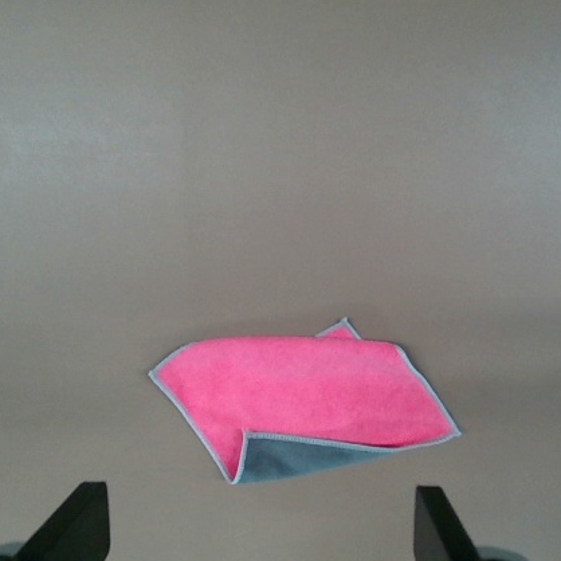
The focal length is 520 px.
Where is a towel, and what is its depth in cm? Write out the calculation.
Pixel: (278, 405)
Opposite edges: (186, 419), (424, 377)
Apparent span = √((424 - 186)² + (419 - 377)²) = 242 px
True span ≈ 25.8 cm
Depth = focal length · true span / apparent span = 520 · 25.8 / 242 = 55.4 cm
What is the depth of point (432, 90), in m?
0.50
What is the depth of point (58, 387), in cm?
55.8
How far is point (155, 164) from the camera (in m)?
0.51
